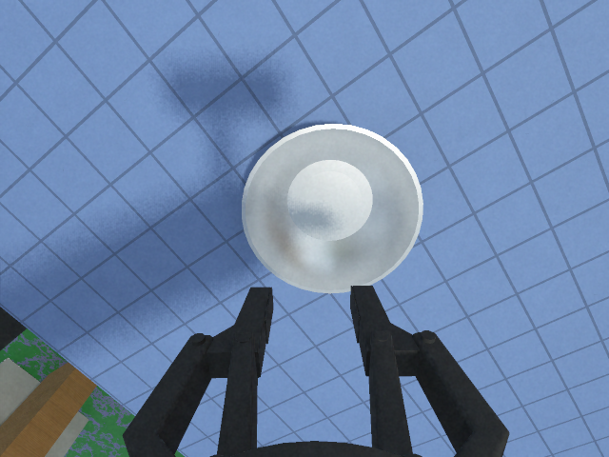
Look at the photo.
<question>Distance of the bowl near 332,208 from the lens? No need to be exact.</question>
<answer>approximately 11 inches</answer>
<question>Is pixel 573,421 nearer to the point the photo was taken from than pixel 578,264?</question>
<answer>no</answer>
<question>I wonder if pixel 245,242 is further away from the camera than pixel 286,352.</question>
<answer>no</answer>
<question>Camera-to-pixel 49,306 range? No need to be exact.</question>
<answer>approximately 13 inches</answer>
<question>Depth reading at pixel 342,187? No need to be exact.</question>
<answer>approximately 10 inches</answer>
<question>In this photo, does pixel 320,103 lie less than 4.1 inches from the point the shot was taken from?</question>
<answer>no</answer>
